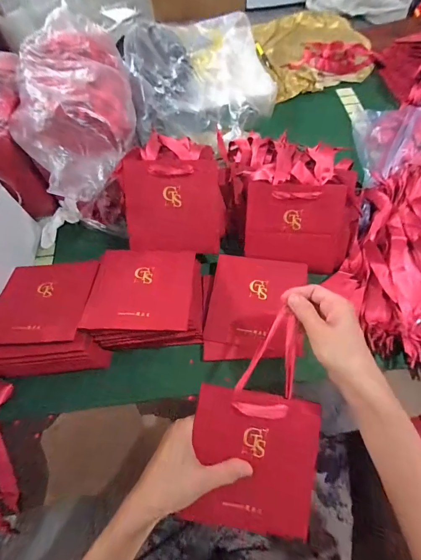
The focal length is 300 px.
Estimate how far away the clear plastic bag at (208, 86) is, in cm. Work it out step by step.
Edge pixels: (130, 83), (275, 83)
Real span ~ 32.2 cm
Apparent span = 275 - 130 = 145 px
Depth = focal length * real span / apparent span = 300 * 32.2 / 145 = 66.6 cm
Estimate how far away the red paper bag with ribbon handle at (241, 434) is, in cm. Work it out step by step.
Edge pixels: (283, 307), (248, 531)
Real span ~ 25.1 cm
Apparent span = sqrt((283 - 248)**2 + (531 - 307)**2) = 227 px
Depth = focal length * real span / apparent span = 300 * 25.1 / 227 = 33.2 cm
